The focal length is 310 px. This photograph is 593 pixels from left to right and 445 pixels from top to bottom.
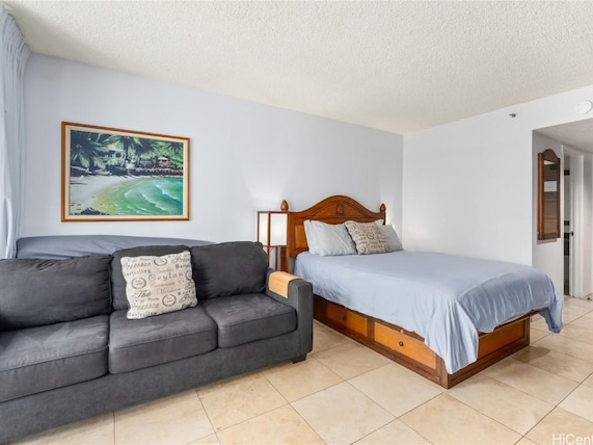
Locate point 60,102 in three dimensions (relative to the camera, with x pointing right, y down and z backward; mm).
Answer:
(-1954, -997, -2608)

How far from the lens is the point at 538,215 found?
341 centimetres

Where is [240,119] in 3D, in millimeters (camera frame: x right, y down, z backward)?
(-619, -1149, -3430)

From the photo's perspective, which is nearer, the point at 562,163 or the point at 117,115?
the point at 117,115

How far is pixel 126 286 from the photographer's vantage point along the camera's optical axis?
2252 millimetres

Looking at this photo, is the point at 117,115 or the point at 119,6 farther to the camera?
the point at 117,115

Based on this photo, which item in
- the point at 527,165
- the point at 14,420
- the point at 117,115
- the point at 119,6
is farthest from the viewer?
the point at 527,165

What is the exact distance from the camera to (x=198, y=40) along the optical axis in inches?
90.4

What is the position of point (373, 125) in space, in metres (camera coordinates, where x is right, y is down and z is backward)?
(1.11, -1.39, -4.37)

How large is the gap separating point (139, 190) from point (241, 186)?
1.01 m

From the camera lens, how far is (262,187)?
3.59 metres

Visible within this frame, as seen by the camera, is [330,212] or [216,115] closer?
[216,115]

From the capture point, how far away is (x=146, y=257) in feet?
7.62

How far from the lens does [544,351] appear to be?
259 cm

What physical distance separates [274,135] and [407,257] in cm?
208

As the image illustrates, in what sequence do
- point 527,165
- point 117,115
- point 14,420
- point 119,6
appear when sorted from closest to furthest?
point 14,420 < point 119,6 < point 117,115 < point 527,165

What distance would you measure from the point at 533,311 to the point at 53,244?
3.87 meters

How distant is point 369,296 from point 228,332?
117 cm

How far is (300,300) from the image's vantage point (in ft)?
7.75

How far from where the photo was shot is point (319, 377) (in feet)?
7.32

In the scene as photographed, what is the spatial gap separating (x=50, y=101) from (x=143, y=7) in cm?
127

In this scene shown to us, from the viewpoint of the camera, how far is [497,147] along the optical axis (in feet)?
11.9

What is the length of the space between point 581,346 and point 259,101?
156 inches
